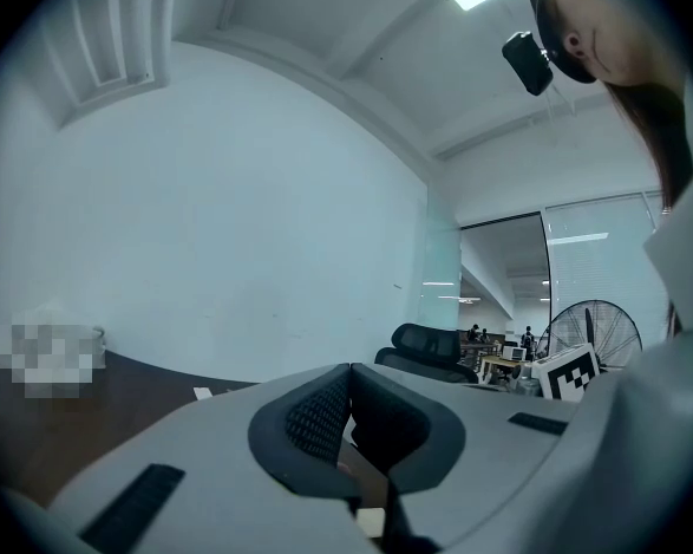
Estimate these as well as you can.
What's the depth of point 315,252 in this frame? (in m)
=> 0.996 m
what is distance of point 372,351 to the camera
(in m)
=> 1.167 m
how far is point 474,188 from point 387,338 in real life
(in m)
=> 2.532 m
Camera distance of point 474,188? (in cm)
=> 214.4 cm
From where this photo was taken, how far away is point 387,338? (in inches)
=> 49.5 in
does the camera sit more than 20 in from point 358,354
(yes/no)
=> yes
